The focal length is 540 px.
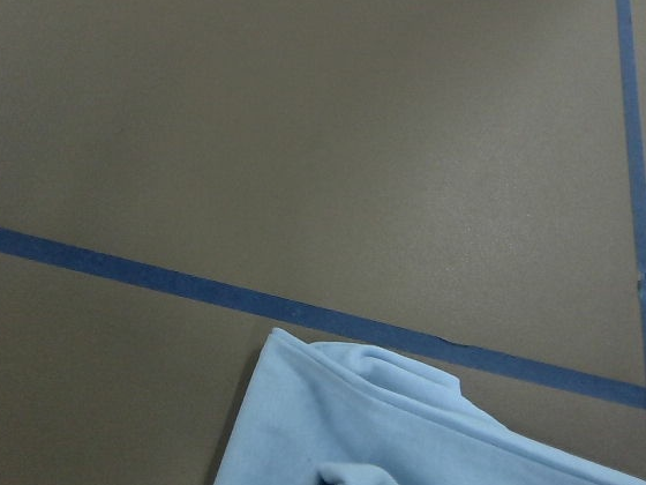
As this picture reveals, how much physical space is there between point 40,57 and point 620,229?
304 millimetres

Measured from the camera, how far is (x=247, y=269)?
0.774 ft

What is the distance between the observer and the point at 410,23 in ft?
1.019

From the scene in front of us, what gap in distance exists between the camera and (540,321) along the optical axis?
0.249 meters

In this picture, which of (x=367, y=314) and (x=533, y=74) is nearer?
(x=367, y=314)

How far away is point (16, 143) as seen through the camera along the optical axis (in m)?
0.240

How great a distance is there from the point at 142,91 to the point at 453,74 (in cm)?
16.8

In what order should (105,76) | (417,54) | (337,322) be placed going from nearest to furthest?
(337,322), (105,76), (417,54)

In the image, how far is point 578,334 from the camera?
0.250 metres

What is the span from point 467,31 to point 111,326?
25.3 cm

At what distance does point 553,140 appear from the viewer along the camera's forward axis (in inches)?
11.57

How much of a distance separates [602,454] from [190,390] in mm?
174

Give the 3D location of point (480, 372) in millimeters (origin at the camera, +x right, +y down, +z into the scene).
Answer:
(68, 56, 235)

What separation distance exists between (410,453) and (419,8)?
24.6cm

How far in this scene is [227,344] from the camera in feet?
0.728

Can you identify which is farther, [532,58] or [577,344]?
[532,58]

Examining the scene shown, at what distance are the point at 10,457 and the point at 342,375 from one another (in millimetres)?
124

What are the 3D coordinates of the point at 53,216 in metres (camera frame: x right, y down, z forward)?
(-0.116, -0.011, 0.230)

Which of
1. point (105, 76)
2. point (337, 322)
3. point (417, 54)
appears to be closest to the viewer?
point (337, 322)

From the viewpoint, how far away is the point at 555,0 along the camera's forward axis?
1.115 ft

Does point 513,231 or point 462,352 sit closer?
point 462,352

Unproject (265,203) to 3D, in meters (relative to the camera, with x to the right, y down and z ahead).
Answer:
(-0.027, -0.018, 0.250)

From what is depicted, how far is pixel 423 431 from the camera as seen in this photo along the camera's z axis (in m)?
0.209
